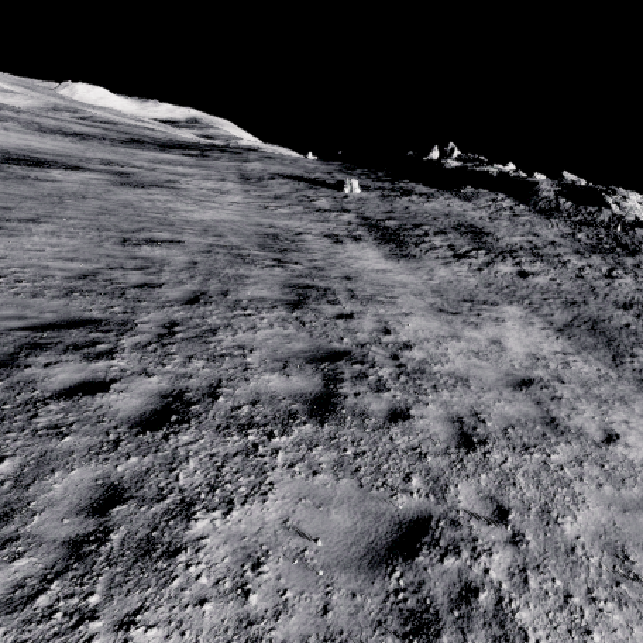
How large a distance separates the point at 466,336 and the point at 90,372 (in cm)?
839

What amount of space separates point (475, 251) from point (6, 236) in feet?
62.7

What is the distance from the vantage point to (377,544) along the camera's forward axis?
13.9ft

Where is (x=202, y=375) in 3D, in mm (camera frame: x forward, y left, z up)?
(6513, 1650, -776)

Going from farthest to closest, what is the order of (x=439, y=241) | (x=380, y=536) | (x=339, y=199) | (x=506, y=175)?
(x=506, y=175) → (x=339, y=199) → (x=439, y=241) → (x=380, y=536)

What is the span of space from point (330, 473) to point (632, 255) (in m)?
31.3

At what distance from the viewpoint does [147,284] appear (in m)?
9.57

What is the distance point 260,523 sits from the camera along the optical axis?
13.9 ft

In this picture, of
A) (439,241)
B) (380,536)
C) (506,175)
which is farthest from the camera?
(506,175)

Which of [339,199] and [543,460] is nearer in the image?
[543,460]

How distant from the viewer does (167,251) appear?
1214cm

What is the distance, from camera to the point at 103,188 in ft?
61.1

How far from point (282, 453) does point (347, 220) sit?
21.1 meters

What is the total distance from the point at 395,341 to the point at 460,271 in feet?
33.9

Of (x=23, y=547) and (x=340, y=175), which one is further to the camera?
(x=340, y=175)

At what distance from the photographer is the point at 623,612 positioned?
3.99 meters

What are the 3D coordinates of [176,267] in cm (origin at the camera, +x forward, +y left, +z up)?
(1107, 335, 126)

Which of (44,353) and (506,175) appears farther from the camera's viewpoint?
(506,175)

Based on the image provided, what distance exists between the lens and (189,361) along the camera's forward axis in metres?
6.82

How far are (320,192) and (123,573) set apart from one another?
1240 inches

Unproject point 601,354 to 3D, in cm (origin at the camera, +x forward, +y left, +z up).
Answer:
(1258, -828, -98)

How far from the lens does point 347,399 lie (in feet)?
22.2

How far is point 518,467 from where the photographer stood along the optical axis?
5.92 meters
